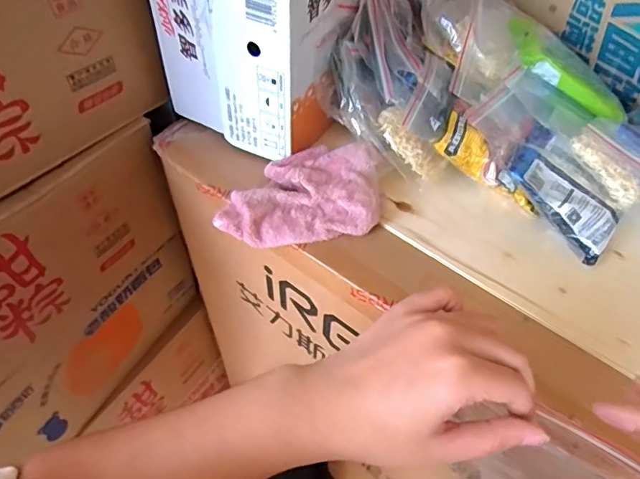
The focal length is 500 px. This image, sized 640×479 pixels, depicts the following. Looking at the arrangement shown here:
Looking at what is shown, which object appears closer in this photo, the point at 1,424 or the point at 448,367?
the point at 448,367

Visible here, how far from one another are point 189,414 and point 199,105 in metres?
0.399

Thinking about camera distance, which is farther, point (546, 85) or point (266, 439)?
point (546, 85)

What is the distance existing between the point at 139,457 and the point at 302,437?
0.326ft

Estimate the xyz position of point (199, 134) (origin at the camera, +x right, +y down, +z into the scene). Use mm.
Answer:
(-148, -129, 615)

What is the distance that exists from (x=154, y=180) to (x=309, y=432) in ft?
1.572

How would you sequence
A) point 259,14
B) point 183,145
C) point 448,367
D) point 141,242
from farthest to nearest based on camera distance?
point 141,242, point 183,145, point 259,14, point 448,367

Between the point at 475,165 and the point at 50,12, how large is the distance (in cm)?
44.2

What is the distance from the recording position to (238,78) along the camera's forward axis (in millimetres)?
511

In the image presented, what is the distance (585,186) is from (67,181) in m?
0.555

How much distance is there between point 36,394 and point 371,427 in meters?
0.590

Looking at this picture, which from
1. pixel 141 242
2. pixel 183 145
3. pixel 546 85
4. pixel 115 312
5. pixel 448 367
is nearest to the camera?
pixel 448 367

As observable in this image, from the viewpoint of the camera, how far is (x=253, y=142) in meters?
0.569

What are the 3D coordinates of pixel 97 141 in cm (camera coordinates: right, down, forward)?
(-25.8, -11.3, 58.0)

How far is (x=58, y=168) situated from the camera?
554mm

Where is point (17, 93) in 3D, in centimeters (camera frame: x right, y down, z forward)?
(-29.0, -14.0, 48.0)

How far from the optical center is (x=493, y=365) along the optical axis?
25.8cm

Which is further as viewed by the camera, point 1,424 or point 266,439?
point 1,424

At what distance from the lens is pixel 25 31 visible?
461 mm

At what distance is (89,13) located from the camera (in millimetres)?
498

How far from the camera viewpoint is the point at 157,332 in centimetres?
87.6

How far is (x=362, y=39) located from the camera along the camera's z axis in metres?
0.530

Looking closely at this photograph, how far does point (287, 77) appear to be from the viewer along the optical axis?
48.6 centimetres
